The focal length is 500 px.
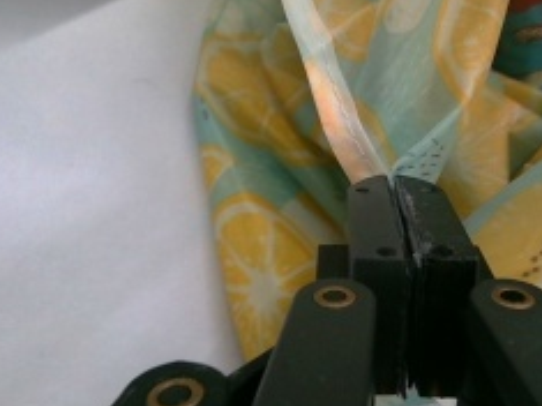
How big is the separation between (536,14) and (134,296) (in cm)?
12.2

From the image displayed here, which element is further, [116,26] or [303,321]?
[116,26]

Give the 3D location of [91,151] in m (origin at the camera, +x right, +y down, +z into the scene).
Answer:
(-0.045, -0.013, 0.134)

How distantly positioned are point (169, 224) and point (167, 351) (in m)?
0.03

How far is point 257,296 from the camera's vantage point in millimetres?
123

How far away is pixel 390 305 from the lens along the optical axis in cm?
7.9

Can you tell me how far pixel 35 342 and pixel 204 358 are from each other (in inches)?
1.46

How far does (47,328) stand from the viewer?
11.7 centimetres

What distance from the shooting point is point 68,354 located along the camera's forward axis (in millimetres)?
117

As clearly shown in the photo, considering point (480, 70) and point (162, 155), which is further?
point (162, 155)

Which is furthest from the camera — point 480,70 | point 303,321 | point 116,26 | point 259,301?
point 116,26

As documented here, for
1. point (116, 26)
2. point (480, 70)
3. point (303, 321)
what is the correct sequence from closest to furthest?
point (303, 321), point (480, 70), point (116, 26)

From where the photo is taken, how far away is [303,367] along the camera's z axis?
60 millimetres

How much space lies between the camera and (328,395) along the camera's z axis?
0.181ft

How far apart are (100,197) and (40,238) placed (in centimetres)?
1.7

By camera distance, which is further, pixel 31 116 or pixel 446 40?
pixel 31 116

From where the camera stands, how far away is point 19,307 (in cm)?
11.6

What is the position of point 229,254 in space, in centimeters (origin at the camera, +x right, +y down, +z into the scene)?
(-1.0, 1.3, 12.9)

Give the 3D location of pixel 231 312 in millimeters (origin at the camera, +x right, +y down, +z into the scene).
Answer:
(-10, 29, 133)

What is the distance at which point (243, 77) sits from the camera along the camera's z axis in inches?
5.96

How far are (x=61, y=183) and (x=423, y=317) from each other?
0.301 ft

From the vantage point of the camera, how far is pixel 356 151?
0.379 feet

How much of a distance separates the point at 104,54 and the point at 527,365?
130 millimetres
